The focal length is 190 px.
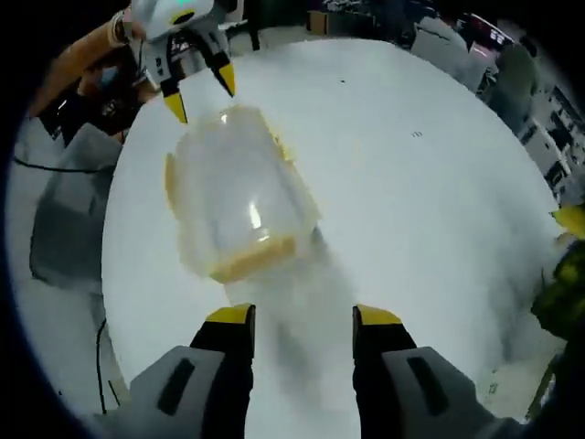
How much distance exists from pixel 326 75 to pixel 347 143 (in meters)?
0.256

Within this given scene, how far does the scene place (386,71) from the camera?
0.375 metres

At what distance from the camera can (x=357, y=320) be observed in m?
0.095

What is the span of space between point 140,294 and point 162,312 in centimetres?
5.0

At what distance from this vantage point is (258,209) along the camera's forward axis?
0.715 feet

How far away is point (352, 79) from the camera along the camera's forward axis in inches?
13.53

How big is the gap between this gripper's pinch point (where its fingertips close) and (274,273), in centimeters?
7.0

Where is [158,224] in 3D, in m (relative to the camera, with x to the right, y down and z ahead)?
(-0.200, 0.003, 0.222)

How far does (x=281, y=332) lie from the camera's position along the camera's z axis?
0.162 metres

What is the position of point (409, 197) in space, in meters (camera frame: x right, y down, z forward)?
(0.137, -0.031, 0.210)

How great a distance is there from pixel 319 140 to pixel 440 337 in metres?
0.294

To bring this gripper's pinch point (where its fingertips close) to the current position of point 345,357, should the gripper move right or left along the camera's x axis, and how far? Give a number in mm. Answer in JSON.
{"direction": "right", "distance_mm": 33}

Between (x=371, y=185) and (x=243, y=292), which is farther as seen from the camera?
(x=371, y=185)

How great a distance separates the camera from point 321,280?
18.1cm

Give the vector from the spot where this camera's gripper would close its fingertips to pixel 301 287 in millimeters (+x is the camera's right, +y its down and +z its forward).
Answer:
(-9, 8, 52)

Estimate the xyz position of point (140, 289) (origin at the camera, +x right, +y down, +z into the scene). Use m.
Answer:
(-0.214, 0.091, 0.183)

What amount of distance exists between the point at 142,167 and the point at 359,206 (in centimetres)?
40.2

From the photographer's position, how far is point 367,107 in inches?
11.35

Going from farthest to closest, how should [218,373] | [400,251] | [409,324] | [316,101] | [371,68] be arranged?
1. [371,68]
2. [316,101]
3. [400,251]
4. [409,324]
5. [218,373]

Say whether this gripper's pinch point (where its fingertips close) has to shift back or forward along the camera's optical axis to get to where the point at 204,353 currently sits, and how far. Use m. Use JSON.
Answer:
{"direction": "back", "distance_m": 0.074}

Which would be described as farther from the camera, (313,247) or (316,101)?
(316,101)

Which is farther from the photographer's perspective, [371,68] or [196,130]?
[371,68]

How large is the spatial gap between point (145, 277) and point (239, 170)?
7.77 inches

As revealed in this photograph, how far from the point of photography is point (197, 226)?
21.5cm

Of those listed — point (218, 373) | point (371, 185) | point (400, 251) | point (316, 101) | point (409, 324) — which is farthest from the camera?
point (316, 101)

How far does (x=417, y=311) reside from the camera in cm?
15.7

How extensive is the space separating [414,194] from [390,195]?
36 millimetres
